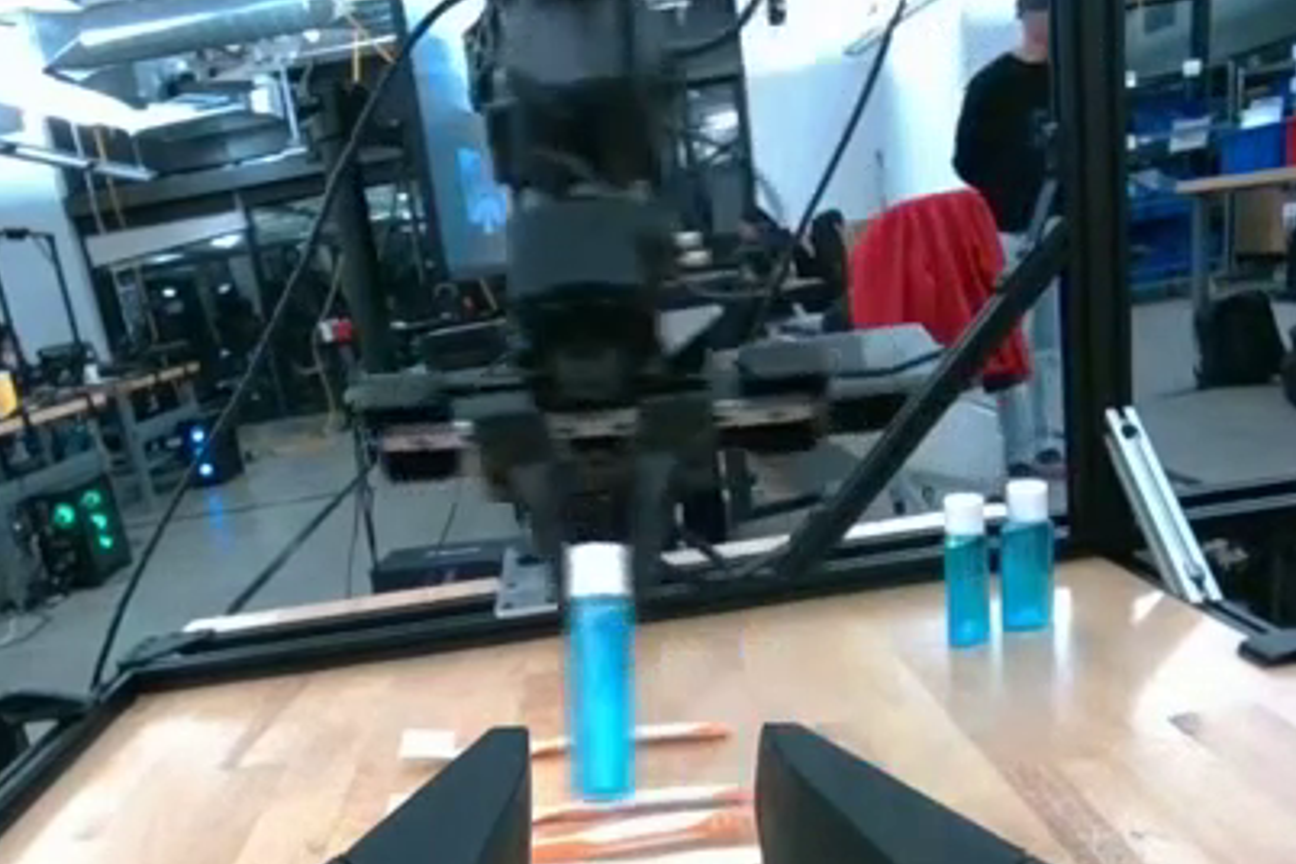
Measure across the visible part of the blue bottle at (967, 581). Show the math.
Real size ≈ 9.3 cm
Endpoints: (967, 494), (967, 646)
Apparent size = 646 - 494 = 152 px
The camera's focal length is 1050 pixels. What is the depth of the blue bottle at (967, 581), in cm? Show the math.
Depth = focal length × real size / apparent size = 1050 × 9.3 / 152 = 64.2 cm
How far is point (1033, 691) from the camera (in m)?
0.56
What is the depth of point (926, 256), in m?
3.25
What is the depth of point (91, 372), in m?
5.25
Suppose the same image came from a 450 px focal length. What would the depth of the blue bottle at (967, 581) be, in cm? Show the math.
Depth = focal length × real size / apparent size = 450 × 9.3 / 152 = 27.5 cm
